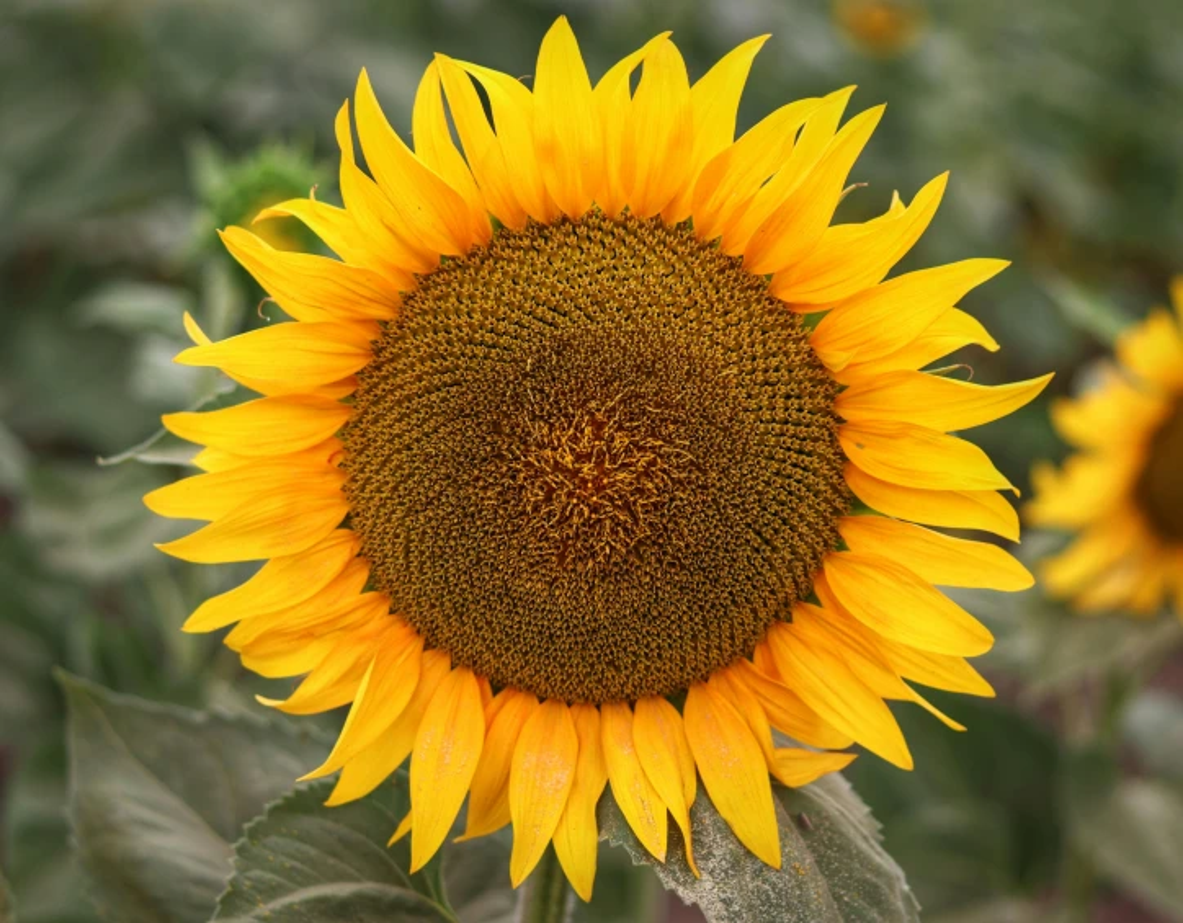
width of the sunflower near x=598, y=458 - 219 mm
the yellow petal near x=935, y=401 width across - 13 mm
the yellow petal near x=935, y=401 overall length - 54 mm
